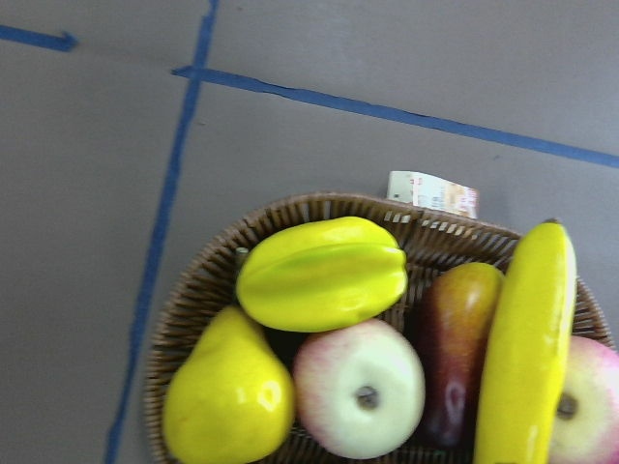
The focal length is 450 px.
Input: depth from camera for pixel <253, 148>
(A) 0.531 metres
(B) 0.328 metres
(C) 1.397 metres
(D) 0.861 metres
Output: (B) 0.328 metres
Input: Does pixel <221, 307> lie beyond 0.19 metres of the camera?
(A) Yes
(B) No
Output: (A) Yes
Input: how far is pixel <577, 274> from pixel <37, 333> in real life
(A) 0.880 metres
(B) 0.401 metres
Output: (B) 0.401 metres
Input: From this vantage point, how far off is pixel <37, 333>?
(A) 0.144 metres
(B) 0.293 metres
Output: (B) 0.293 metres
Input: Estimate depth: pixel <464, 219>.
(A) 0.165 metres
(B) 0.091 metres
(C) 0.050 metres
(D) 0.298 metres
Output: (D) 0.298 metres
